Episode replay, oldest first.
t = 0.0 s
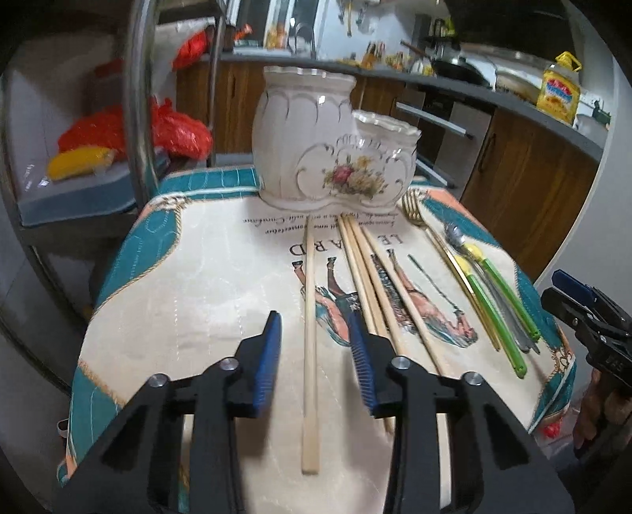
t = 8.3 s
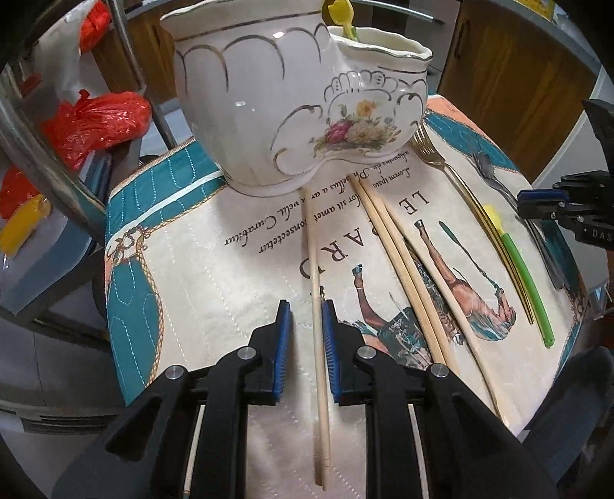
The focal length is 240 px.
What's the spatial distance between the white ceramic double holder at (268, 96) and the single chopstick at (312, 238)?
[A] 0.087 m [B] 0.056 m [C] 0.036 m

[A] 0.087 m

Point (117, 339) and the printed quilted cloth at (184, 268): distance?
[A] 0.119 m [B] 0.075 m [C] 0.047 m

[B] 0.075 m

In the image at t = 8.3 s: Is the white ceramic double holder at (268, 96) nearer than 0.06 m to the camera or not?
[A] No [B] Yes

[A] No

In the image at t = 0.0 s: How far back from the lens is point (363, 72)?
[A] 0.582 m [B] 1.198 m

[B] 1.198 m

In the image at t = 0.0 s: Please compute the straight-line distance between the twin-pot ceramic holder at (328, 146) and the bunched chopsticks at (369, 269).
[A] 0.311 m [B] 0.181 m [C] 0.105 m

[C] 0.105 m

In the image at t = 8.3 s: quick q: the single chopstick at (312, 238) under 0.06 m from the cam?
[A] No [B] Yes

[A] No

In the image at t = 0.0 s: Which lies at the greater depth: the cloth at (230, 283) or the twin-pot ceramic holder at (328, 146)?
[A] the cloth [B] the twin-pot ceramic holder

[B] the twin-pot ceramic holder

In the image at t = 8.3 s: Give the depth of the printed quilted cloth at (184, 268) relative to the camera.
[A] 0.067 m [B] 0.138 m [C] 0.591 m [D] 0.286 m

[B] 0.138 m

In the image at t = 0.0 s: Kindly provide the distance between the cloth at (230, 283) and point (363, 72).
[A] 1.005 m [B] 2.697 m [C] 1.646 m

[C] 1.646 m

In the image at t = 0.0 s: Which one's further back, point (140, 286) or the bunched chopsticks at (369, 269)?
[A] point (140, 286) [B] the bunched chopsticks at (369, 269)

[B] the bunched chopsticks at (369, 269)

